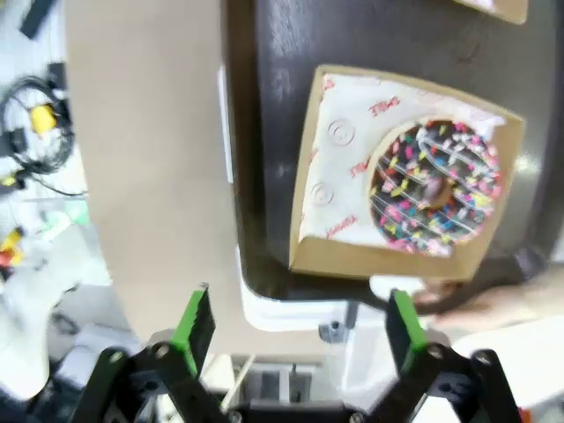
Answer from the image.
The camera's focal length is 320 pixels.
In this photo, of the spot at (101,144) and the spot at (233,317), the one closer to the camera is the spot at (101,144).
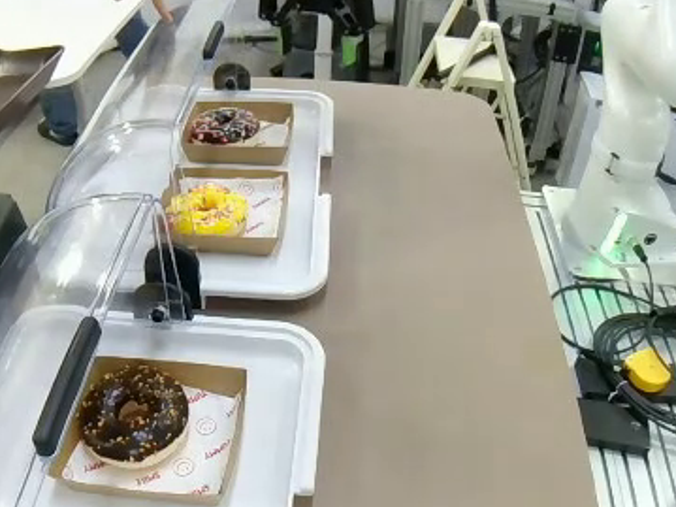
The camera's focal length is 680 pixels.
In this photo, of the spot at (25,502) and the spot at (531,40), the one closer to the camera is the spot at (25,502).
